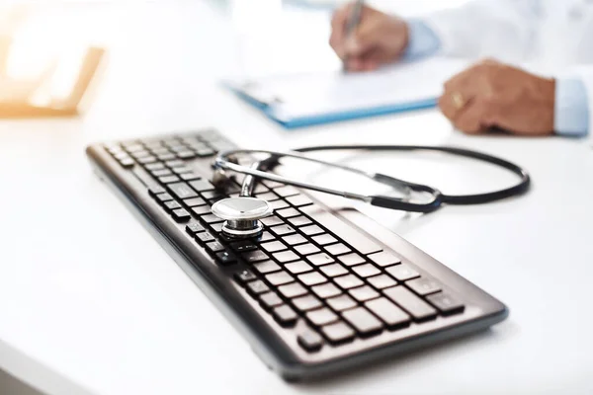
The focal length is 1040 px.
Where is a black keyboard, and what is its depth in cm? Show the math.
Pixel: (292, 264)
Endpoints: (87, 151), (461, 335)
Apparent size = sqrt((461 - 87)**2 + (335 - 151)**2) = 417 px
Real size ~ 29.6 cm
Depth = focal length * real size / apparent size = 1040 * 29.6 / 417 = 73.8 cm
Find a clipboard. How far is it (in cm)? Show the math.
Pixel: (346, 92)
Endpoints: (225, 86), (465, 66)
Apparent size = sqrt((465 - 225)**2 + (86 - 66)**2) = 241 px
Real size ~ 30.3 cm
Depth = focal length * real size / apparent size = 1040 * 30.3 / 241 = 130.8 cm
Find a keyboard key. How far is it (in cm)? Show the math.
Pixel: (342, 230)
Endpoints: (301, 207), (377, 252)
Apparent size = sqrt((377 - 301)**2 + (252 - 207)**2) = 88 px
Real size ~ 6.7 cm
Depth = focal length * real size / apparent size = 1040 * 6.7 / 88 = 79.2 cm
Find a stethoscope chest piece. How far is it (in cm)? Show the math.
Pixel: (242, 215)
Endpoints: (212, 213), (271, 214)
Apparent size = sqrt((271 - 212)**2 + (214 - 213)**2) = 59 px
Real size ~ 4.4 cm
Depth = focal length * real size / apparent size = 1040 * 4.4 / 59 = 77.6 cm
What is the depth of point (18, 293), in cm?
75.9
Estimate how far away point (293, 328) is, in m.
0.68
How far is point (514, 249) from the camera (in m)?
0.83
